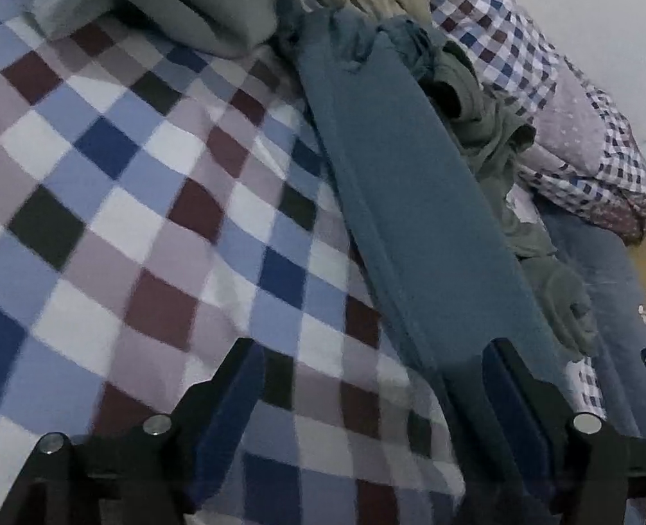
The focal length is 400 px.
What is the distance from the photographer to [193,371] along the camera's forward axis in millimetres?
124

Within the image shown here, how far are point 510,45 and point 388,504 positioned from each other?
75.7 centimetres

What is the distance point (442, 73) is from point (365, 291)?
0.19 metres

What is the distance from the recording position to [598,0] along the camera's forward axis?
81.4 centimetres

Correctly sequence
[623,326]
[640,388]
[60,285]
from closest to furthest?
[60,285] < [640,388] < [623,326]

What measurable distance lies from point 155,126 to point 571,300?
0.42 m

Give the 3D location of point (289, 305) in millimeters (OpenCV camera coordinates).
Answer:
(-15, 19, 177)

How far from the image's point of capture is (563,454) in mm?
65

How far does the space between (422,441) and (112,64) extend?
0.25m

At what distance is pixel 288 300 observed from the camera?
0.585 ft

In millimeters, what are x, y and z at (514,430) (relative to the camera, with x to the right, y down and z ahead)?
(47, 43, 84)

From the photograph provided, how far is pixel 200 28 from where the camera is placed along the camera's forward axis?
205mm

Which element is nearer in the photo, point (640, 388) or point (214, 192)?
point (214, 192)

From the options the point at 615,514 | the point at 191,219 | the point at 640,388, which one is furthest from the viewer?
the point at 640,388

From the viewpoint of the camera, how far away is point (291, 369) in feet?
0.52

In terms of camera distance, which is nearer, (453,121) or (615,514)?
(615,514)

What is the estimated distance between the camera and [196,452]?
0.07m

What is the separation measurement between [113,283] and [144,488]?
77 millimetres

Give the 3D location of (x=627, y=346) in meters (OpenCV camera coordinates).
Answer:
(0.670, 0.200, 0.681)

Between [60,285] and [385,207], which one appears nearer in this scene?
[60,285]

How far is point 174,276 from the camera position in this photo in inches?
5.58

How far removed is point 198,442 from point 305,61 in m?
0.26

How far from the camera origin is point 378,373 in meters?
0.19
